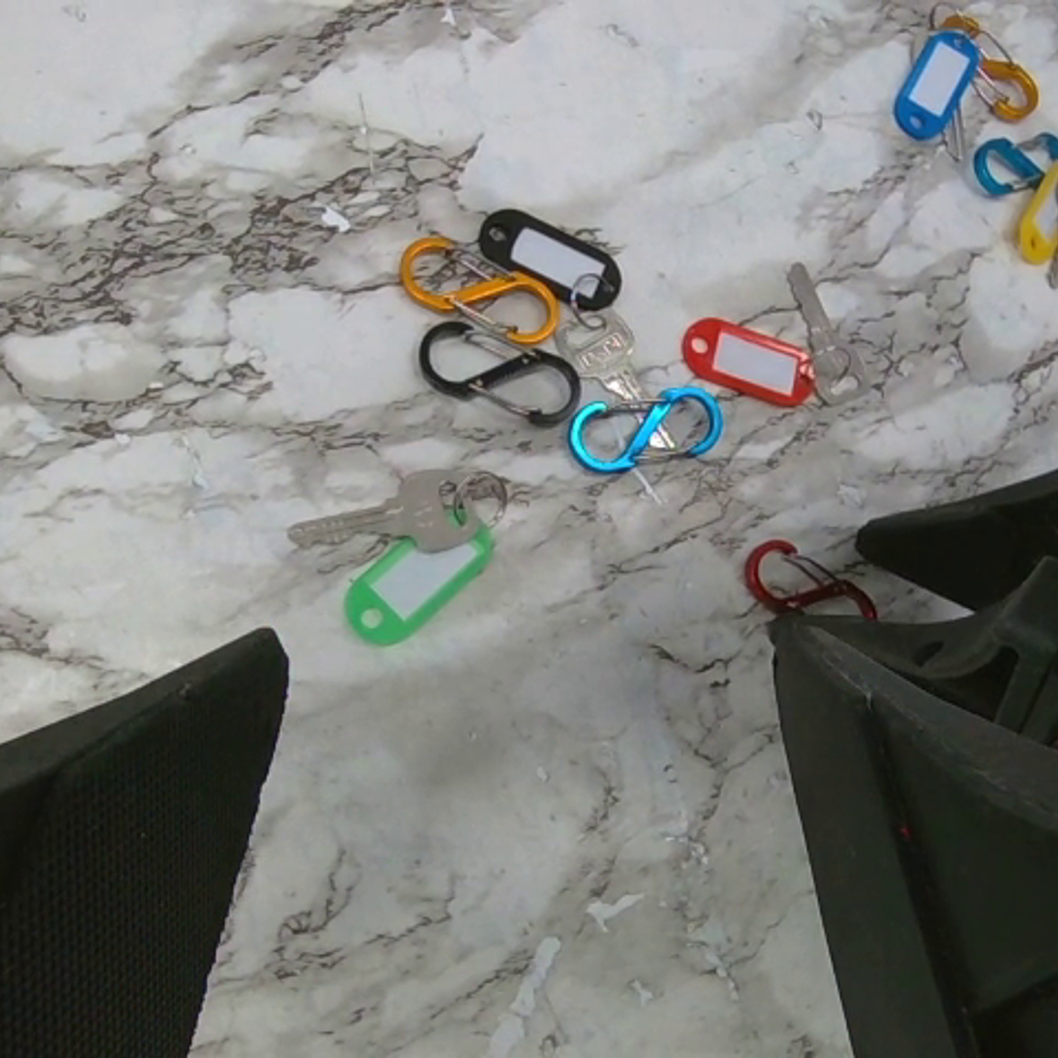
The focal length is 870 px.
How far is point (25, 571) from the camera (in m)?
0.225
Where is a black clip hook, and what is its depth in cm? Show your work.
Pixel: (523, 362)
Edges: (422, 345), (577, 404)
Apparent size = sqrt((577 - 422)**2 + (404 - 345)**2) = 166 px
True size ~ 5.1 cm
Depth = focal length * true size / apparent size = 870 * 5.1 / 166 = 26.7 cm
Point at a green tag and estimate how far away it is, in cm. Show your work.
Pixel: (404, 585)
Edges: (392, 549), (445, 605)
Apparent size = sqrt((445 - 392)**2 + (605 - 549)**2) = 77 px
True size ~ 2.2 cm
Depth = focal length * true size / apparent size = 870 * 2.2 / 77 = 24.9 cm
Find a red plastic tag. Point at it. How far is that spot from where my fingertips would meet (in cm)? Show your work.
Where the fingertips would meet: at (530, 648), depth ~ 14.9 cm
Red plastic tag: at (737, 358), depth ~ 29.3 cm
Forward = object depth - fingertip depth = 29.3 - 14.9 = 14.4 cm
Right of the fingertips ~ 6.3 cm
Down from the fingertips ~ -8.0 cm
Total distance = sqrt(forward**2 + right**2 + down**2) = sqrt(14.4**2 + 6.3**2 + (-8.0)**2) = 17.6 cm
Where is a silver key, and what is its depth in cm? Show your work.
Pixel: (419, 512)
Edges: (294, 543), (453, 506)
Apparent size = sqrt((453 - 294)**2 + (543 - 506)**2) = 163 px
True size ~ 4.7 cm
Depth = focal length * true size / apparent size = 870 * 4.7 / 163 = 25.1 cm
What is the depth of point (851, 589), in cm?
29.3
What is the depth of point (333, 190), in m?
0.266
